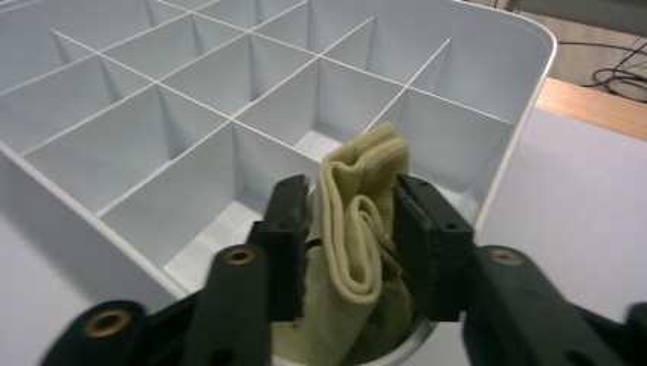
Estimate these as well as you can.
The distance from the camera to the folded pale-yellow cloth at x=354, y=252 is 7.8 centimetres.
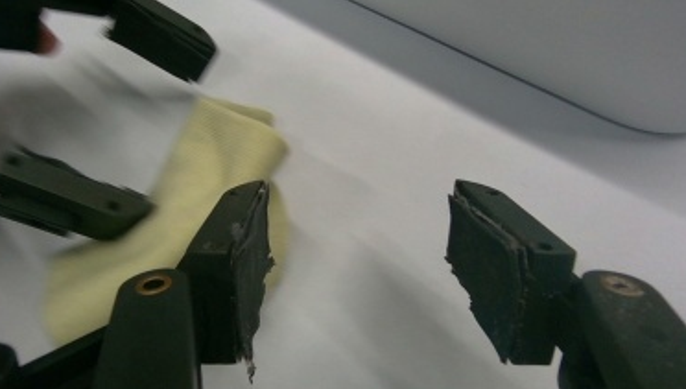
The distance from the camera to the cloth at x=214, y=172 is 10.4 centimetres.
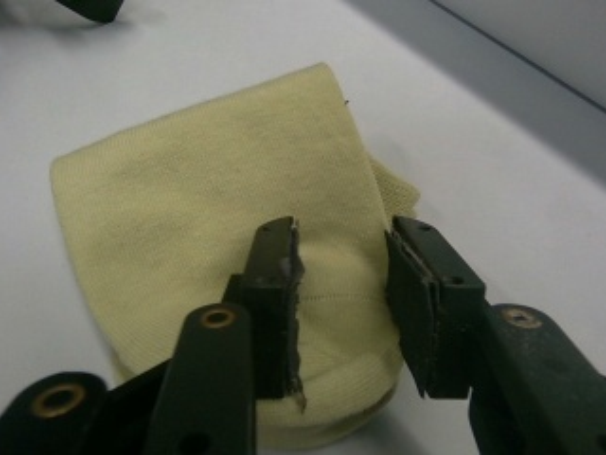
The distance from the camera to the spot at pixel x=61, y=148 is 15.8 centimetres.
